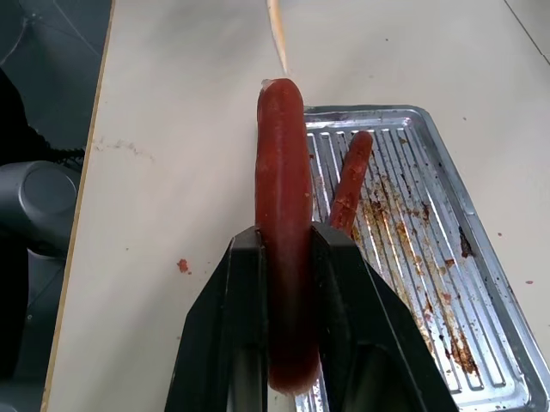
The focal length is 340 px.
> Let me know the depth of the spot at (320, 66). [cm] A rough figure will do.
28
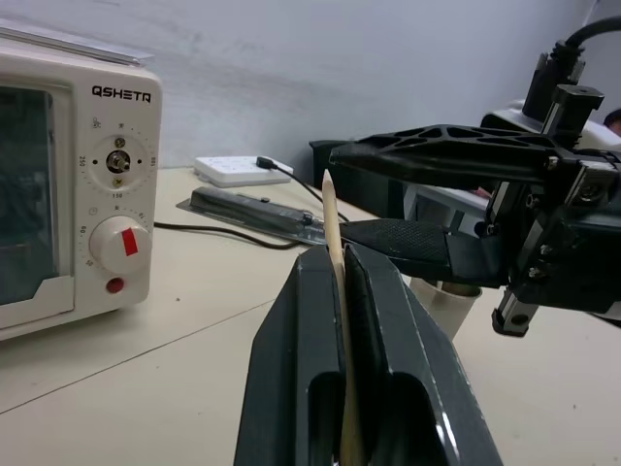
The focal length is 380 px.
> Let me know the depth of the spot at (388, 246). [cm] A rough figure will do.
17
